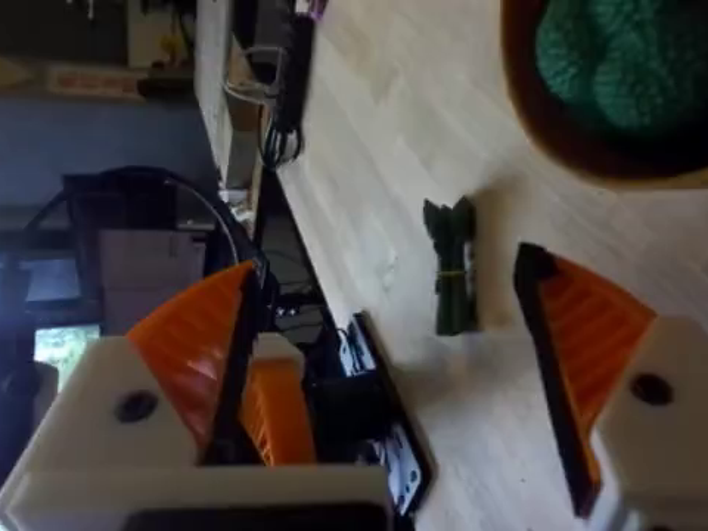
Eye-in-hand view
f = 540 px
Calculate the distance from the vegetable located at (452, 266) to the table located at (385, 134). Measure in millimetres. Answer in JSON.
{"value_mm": 203}
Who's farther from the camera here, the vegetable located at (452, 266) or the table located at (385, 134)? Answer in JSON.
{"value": "table"}
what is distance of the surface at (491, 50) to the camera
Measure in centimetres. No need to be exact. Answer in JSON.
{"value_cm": 38}
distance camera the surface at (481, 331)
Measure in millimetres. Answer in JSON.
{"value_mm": 392}
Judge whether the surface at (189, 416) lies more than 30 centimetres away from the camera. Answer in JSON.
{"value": false}
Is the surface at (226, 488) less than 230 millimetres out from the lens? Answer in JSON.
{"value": true}
